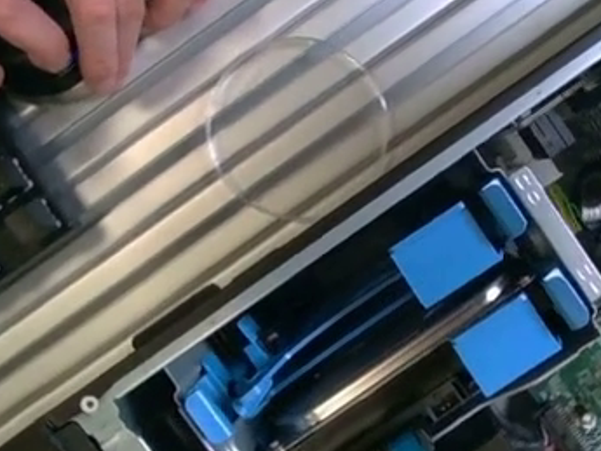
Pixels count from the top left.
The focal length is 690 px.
The spot at pixel 251,53 appears at a camera distance of 0.36 meters.
The image puts the spot at pixel 171,235 at a depth of 0.37 meters.
Weighing the spot at pixel 413,89 against the spot at pixel 61,432 for camera distance, the nearer is the spot at pixel 61,432.
The spot at pixel 302,246 lies at roughly 0.19 meters from the camera.
The distance of the spot at pixel 413,89 from the spot at pixel 171,235 is about 0.15 meters.
